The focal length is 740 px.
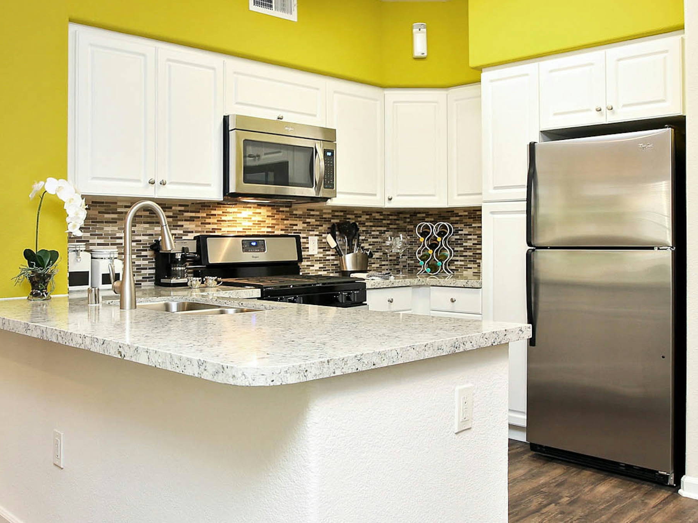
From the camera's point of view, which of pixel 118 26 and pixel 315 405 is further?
pixel 118 26

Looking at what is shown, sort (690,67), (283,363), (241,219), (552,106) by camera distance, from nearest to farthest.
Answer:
(283,363)
(690,67)
(552,106)
(241,219)

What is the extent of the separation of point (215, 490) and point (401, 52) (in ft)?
11.4

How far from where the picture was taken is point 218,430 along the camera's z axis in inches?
64.7

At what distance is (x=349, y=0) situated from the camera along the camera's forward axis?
4.37 m

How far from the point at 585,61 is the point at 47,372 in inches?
108

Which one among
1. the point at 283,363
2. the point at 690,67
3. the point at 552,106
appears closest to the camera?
the point at 283,363

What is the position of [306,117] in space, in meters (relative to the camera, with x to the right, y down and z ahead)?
(-0.24, -0.81, 4.17)

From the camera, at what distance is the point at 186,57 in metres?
3.61

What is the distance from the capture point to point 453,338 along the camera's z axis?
1.67 metres

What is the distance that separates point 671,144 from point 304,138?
187cm

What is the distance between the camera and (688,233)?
3076mm

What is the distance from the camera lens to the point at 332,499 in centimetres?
148

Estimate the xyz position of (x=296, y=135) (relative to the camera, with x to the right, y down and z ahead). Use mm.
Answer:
(-289, -691, 4055)

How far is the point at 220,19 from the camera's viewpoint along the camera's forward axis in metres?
3.73

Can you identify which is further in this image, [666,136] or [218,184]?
[218,184]

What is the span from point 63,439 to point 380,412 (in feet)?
3.82

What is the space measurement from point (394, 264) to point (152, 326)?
129 inches

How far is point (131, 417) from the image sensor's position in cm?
194

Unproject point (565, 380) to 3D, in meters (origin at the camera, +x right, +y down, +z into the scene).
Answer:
(1.00, 0.55, 3.47)

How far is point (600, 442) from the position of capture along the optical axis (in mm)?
3371

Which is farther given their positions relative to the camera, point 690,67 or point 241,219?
point 241,219

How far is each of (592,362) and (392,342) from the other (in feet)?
6.76
